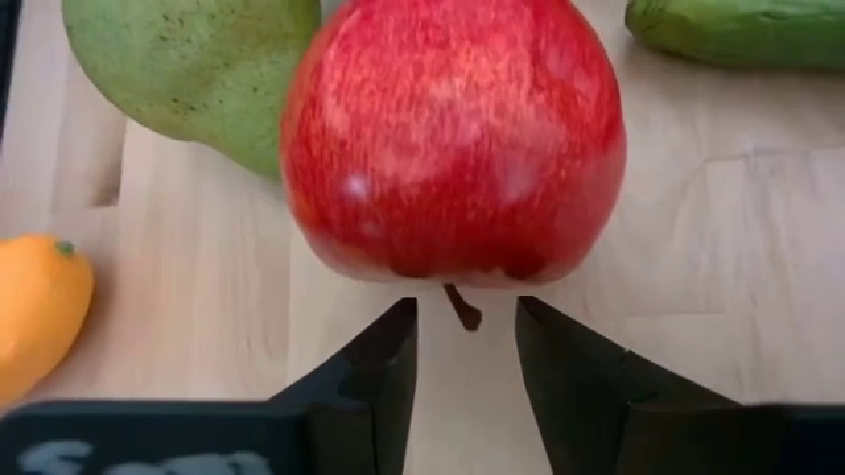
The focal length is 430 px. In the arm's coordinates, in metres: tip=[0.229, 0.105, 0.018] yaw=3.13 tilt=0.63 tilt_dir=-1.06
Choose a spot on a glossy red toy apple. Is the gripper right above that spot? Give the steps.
Glossy red toy apple: at (453, 139)
Going straight down, the gripper lands at: (488, 313)
Gap right in the image ≈ 0.010 m, after correcting for the viewing angle (in raw pixels, the point is left of the landing spot)
Gap up in the image ≈ 0.029 m
Image right, in the arm's axes = (cos(yaw), sin(yaw)) = (cos(3.13), sin(3.13)) = (-1.000, 0.012)
Image up, in the arm's axes = (-sin(yaw), cos(yaw)) = (-0.012, -1.000)
Move = gap right × image right + gap up × image up = 0.010 × (-1.000, 0.012) + 0.029 × (-0.012, -1.000) = (-0.010, -0.029) m
New position = tip + move = (0.229, 0.105) + (-0.010, -0.029) = (0.219, 0.076) m
Distance to move = √((-0.010)² + (-0.029)²) = 0.031 m
Lined up (within 0.02 m)? 0.031 ≥ 0.02, so no
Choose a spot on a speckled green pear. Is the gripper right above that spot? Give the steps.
Speckled green pear: at (198, 73)
Going straight down, the gripper lands at: (488, 313)
Gap right in the image ≈ -0.072 m
Gap up in the image ≈ 0.068 m
Image right, in the arm's axes = (cos(yaw), sin(yaw)) = (cos(3.13), sin(3.13)) = (-1.000, 0.012)
Image up, in the arm's axes = (-sin(yaw), cos(yaw)) = (-0.012, -1.000)
Move = gap right × image right + gap up × image up = -0.072 × (-1.000, 0.012) + 0.068 × (-0.012, -1.000) = (0.071, -0.069) m
New position = tip + move = (0.229, 0.105) + (0.071, -0.069) = (0.300, 0.036) m
Distance to move = √(0.071² + (-0.069)²) = 0.099 m
Lined up (within 0.02 m)? 0.099 ≥ 0.02, so no
